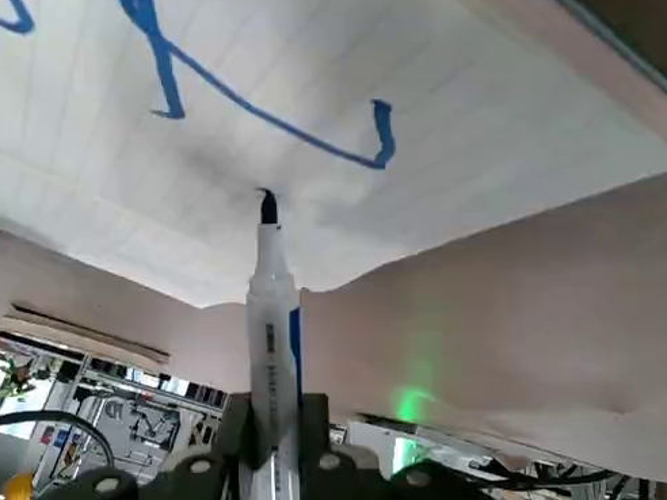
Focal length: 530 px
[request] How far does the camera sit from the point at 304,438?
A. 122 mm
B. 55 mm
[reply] A.
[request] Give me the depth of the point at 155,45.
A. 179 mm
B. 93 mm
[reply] B.
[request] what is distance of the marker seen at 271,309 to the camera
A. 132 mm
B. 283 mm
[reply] A.
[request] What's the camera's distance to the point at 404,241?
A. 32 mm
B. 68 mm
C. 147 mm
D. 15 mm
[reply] C.
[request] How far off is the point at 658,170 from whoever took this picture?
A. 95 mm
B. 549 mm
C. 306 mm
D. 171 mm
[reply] A.
